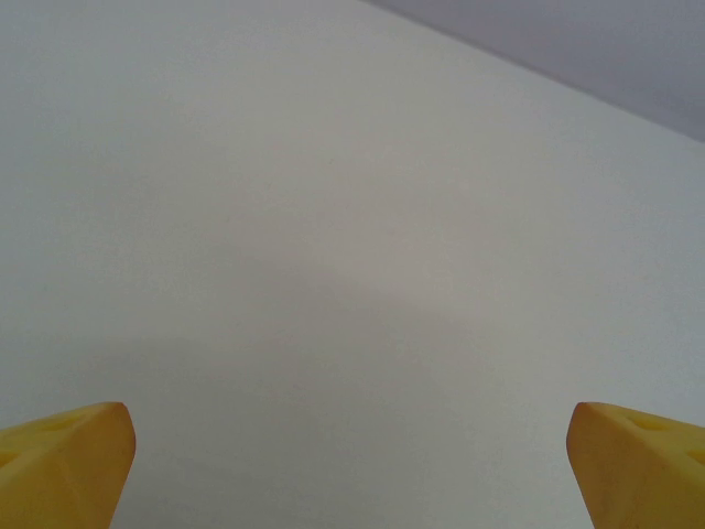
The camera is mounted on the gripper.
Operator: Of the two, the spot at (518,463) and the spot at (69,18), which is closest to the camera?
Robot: Of the spot at (518,463) and the spot at (69,18), the shallower in depth is the spot at (518,463).
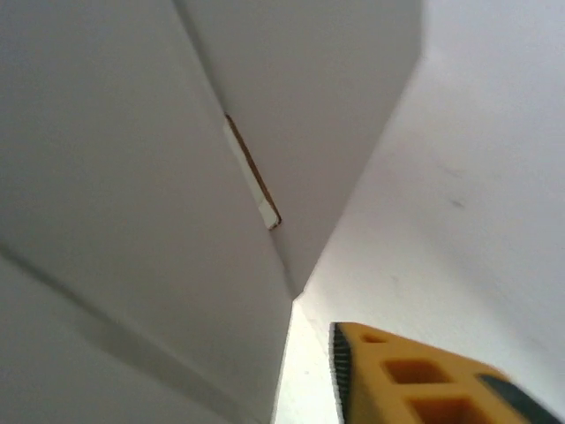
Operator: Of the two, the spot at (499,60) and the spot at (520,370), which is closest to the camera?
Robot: Of the spot at (499,60) and the spot at (520,370), the shallower in depth is the spot at (520,370).
